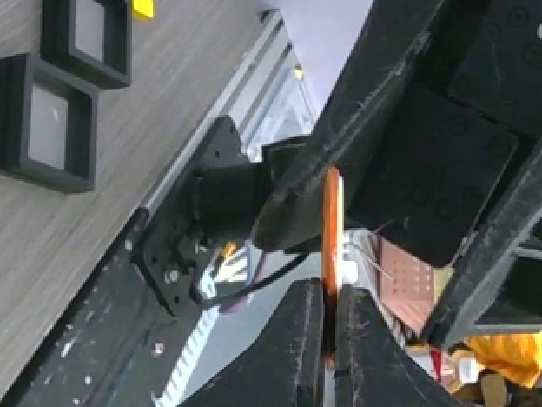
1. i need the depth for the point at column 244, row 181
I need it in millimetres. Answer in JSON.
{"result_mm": 609}
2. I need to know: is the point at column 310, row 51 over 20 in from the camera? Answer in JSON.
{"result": true}
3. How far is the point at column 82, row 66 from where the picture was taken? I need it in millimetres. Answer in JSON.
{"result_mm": 505}
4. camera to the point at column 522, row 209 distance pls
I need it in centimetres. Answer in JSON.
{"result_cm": 18.3}
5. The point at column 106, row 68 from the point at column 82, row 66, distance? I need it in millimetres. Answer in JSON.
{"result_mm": 20}
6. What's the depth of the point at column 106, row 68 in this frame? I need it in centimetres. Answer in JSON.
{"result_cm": 52.1}
